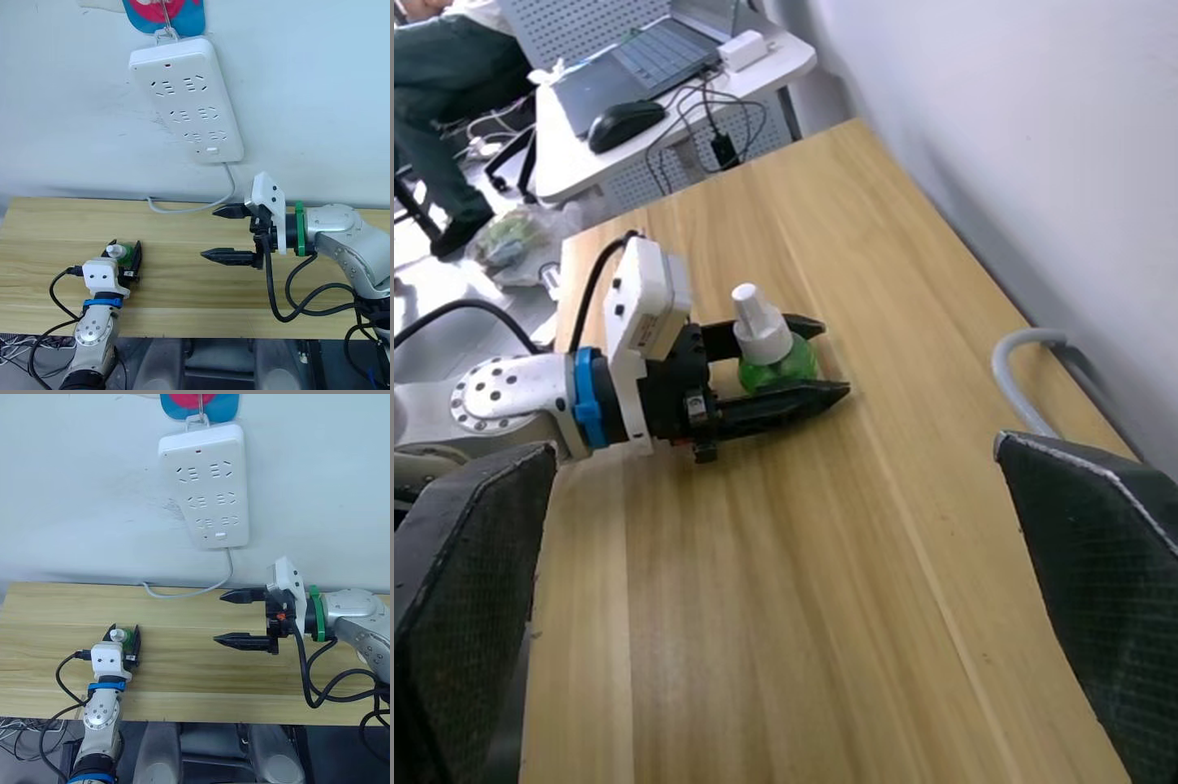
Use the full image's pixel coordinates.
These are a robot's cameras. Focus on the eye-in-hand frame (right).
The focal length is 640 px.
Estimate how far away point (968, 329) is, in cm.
37.0
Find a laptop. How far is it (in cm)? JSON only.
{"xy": [653, 57], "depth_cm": 98.0}
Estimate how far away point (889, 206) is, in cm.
48.1
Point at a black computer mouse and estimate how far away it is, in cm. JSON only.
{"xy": [624, 118], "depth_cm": 82.6}
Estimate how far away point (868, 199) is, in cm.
49.6
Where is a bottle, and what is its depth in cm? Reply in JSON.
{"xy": [765, 348], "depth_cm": 35.5}
